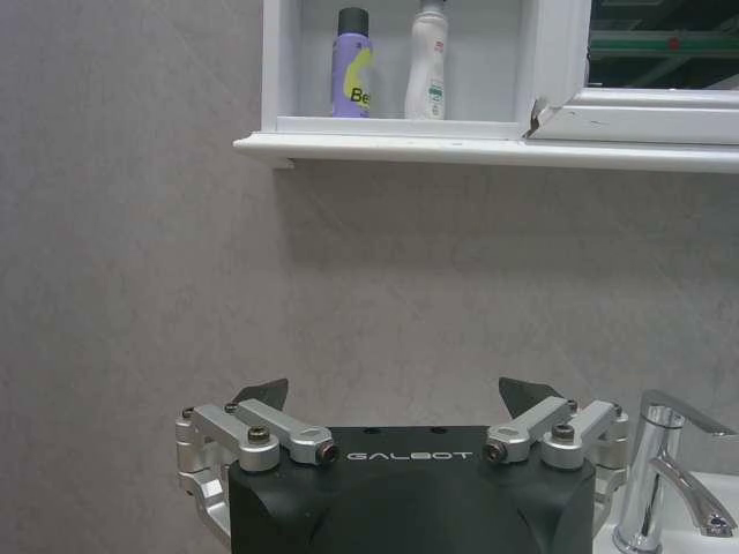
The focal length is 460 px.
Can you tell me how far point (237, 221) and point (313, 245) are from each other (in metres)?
0.11

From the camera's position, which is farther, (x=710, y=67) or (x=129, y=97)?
(x=129, y=97)

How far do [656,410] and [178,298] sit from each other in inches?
23.80

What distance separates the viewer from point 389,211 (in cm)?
58.4

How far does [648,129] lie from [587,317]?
9.32 inches

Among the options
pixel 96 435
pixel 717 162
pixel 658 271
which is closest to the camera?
pixel 717 162

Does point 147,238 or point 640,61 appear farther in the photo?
point 147,238

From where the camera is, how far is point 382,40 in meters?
0.56

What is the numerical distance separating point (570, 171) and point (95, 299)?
26.03 inches

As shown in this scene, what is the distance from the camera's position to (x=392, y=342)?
0.60 meters

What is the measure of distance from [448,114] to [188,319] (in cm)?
43.9

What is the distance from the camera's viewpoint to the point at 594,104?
44.8cm

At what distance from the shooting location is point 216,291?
61.8 cm

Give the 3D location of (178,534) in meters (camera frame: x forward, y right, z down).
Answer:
(0.676, -0.287, 0.381)

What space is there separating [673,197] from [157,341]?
701 mm

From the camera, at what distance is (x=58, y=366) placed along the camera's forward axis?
65.8 centimetres

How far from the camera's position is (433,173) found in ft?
1.88

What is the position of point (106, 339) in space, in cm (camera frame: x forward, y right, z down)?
(64.4, -37.5, 8.3)

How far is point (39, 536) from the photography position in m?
0.70

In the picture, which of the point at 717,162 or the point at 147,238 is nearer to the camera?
the point at 717,162

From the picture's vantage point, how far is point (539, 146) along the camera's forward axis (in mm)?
459

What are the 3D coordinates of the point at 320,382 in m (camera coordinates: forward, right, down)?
(0.619, -0.067, 0.137)

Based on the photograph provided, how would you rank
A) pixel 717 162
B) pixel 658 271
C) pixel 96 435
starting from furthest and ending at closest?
pixel 96 435 → pixel 658 271 → pixel 717 162
